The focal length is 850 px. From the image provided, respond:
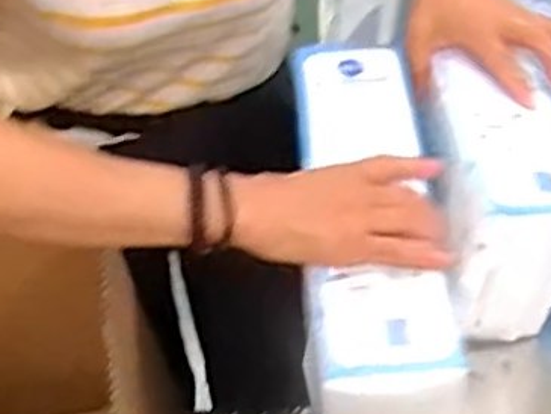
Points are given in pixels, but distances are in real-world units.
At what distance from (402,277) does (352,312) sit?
4.1cm

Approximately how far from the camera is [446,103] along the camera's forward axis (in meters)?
0.663

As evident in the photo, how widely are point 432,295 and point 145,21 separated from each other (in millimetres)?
279

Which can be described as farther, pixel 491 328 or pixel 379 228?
pixel 491 328

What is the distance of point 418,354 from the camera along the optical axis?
530 millimetres

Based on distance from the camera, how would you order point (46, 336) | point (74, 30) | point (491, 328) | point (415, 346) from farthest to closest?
point (46, 336) > point (491, 328) > point (74, 30) > point (415, 346)

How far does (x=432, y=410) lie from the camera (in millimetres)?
537

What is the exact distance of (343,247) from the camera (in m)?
0.570

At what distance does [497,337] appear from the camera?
0.682 metres

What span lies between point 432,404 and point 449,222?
0.147 m

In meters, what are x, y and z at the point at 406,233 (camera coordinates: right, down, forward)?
(0.089, 0.018, 0.575)

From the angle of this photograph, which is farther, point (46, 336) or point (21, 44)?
point (46, 336)

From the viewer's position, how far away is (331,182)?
0.594 metres

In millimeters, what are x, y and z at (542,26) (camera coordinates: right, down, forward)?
(207, -140, 653)

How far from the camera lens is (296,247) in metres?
0.566

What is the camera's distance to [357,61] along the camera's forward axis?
27.53 inches

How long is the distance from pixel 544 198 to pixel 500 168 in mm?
38

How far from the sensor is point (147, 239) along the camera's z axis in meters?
0.554

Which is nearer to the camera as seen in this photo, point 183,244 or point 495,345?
point 183,244

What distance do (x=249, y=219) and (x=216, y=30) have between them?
7.14 inches

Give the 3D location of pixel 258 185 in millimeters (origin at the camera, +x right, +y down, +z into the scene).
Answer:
(-11, -15, 567)

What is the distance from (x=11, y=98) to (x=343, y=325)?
1.301ft

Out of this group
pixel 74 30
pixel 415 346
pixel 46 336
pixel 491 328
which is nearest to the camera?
pixel 415 346
